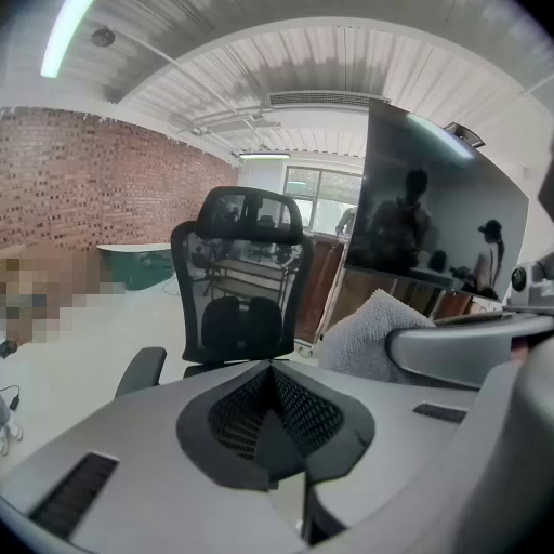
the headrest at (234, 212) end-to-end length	30.1 cm.
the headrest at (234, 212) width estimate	16.2 cm.
